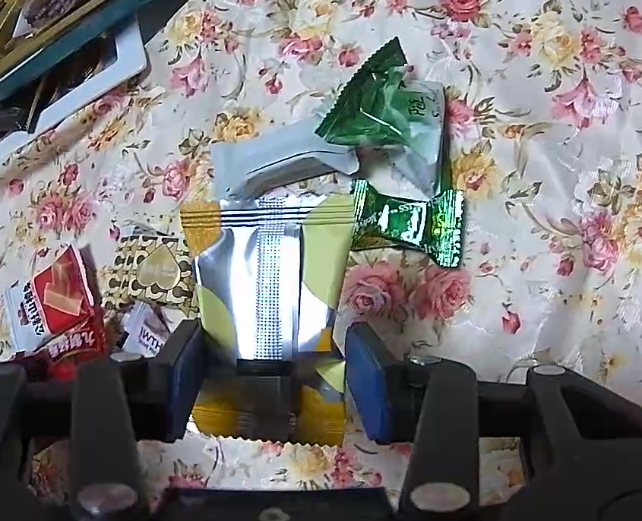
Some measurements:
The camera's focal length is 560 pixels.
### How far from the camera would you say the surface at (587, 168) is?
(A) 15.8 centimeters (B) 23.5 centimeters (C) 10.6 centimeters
B

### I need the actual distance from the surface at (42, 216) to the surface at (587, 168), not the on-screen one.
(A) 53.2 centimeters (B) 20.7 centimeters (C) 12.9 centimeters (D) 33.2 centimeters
D

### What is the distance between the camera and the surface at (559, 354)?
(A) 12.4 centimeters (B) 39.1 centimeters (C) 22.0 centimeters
C

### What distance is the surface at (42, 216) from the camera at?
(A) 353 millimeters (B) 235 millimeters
A

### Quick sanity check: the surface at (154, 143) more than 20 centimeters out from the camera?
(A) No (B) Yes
B

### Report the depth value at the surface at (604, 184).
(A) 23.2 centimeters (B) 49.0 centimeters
A

